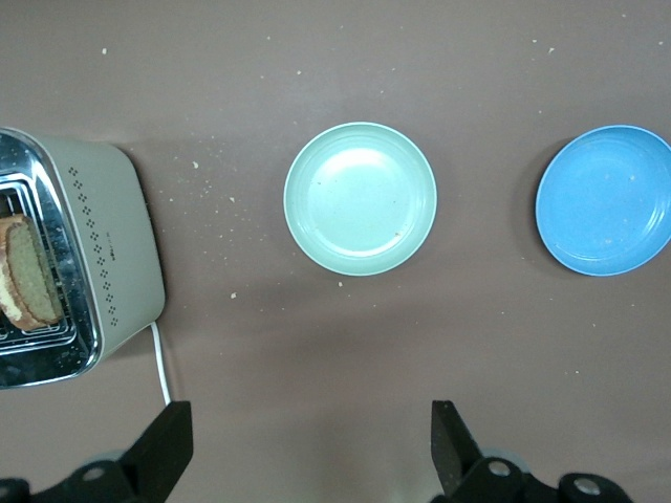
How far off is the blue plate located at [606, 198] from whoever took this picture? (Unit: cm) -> 54.4
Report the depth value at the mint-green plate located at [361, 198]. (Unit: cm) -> 54.2
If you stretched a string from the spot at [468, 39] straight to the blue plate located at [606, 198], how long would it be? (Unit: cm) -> 28.1
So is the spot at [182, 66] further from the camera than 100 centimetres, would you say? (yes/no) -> No
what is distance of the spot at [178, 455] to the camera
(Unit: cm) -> 13.8
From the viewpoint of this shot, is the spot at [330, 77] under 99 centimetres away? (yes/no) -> Yes
